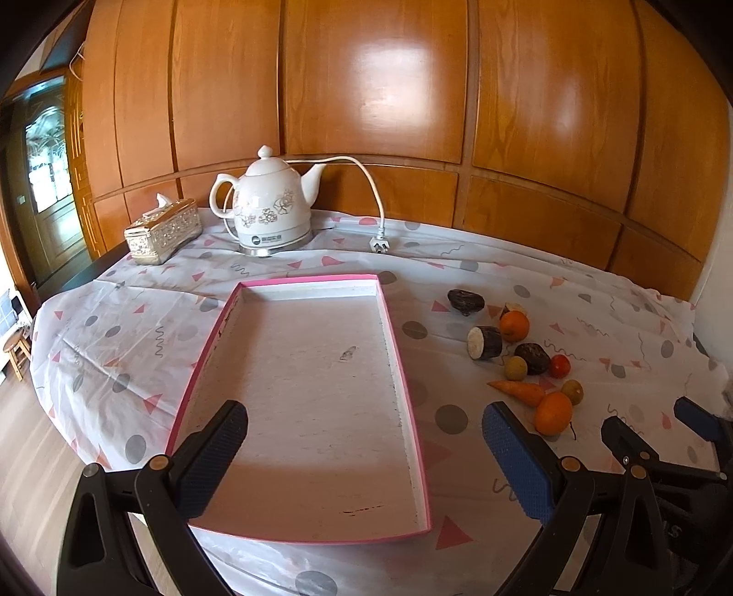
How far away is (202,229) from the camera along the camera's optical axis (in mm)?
602

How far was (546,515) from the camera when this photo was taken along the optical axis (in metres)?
0.051

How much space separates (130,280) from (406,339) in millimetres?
561

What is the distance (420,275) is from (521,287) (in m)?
0.174

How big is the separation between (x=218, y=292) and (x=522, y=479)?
42.5 centimetres

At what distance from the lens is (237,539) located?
0.482 feet

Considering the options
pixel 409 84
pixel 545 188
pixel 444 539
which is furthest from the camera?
pixel 545 188

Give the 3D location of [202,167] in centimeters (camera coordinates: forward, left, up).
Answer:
(58.8, 43.8, 41.0)

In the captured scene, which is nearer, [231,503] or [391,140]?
[231,503]

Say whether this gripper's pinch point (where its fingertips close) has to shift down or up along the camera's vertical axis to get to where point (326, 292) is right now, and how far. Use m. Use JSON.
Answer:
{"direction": "up", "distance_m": 0.070}

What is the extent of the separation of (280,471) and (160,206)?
0.648 metres

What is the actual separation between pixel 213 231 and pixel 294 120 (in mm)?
324

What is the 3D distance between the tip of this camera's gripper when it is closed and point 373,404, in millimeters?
115

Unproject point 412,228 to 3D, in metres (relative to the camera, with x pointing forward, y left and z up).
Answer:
(0.531, -0.096, 0.180)

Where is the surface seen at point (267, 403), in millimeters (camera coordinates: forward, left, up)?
(235, 87, -76)

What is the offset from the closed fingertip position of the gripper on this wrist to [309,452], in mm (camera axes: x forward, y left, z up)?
(70, 43, -69)

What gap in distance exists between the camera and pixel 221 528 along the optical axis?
14.1cm

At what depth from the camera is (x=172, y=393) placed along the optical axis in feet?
0.776

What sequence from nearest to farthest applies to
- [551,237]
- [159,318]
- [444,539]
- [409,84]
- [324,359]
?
[444,539] < [324,359] < [159,318] < [409,84] < [551,237]

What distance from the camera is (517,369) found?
257 millimetres

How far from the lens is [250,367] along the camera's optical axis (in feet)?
0.879

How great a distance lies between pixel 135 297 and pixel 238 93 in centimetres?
50.4

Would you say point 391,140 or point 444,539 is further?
point 391,140

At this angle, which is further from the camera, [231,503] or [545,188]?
[545,188]

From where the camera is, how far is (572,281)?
1.440ft

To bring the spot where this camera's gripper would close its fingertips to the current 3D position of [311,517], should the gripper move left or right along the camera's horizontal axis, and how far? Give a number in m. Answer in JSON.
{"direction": "left", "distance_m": 0.036}

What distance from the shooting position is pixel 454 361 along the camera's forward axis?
0.942ft
